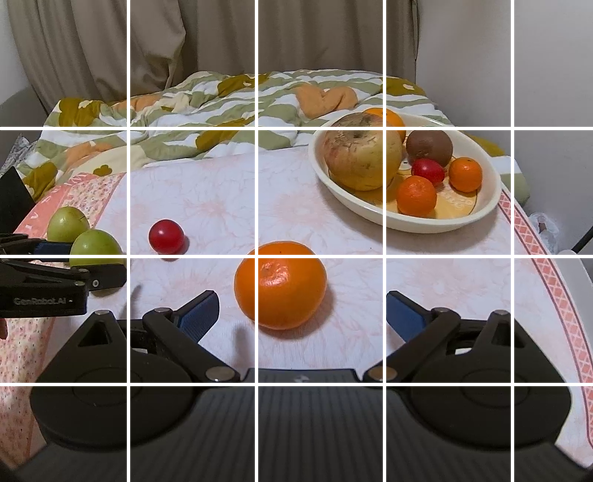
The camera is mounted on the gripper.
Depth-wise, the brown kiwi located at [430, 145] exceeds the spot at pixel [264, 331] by 7.6 centimetres.
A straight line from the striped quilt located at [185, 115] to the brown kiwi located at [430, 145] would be 85.1 centimetres long.
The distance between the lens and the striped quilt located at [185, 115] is 84.6 centimetres.
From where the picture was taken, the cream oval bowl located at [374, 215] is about 20.3 centimetres away.
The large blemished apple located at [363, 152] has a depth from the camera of 21.2 centimetres.
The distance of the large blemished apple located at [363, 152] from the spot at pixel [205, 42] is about 130.0 centimetres.
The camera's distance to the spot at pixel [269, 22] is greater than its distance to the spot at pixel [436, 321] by 97.3 centimetres.
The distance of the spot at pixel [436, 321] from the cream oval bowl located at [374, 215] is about 13.0 centimetres.
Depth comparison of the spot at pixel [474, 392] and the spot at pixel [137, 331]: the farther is the spot at pixel [137, 331].
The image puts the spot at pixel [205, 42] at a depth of 106.5 centimetres.
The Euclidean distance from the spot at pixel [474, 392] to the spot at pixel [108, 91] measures 162.5 centimetres.
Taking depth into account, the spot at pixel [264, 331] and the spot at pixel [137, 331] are 10.7 centimetres apart.
